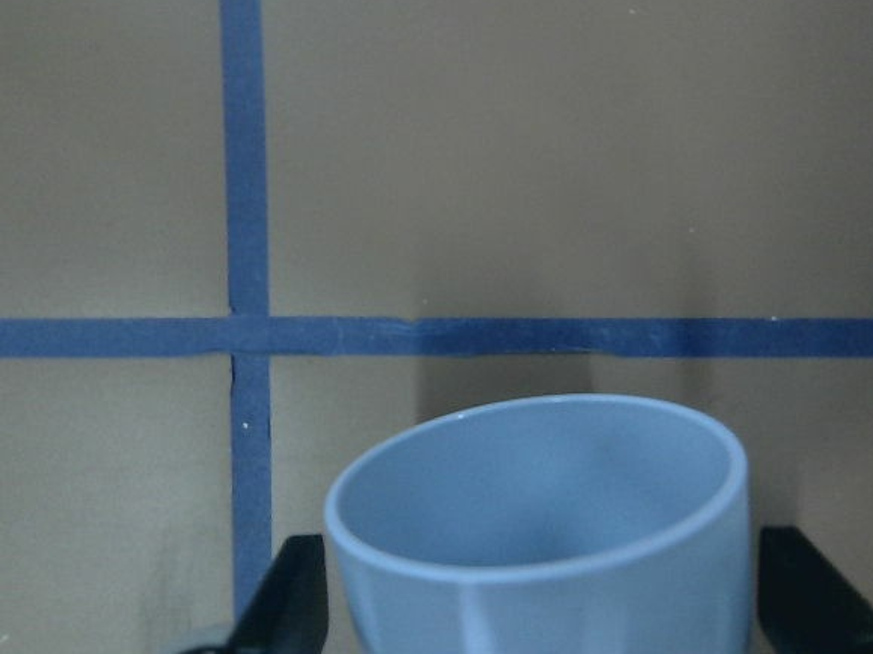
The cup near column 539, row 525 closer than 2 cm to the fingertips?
Yes.
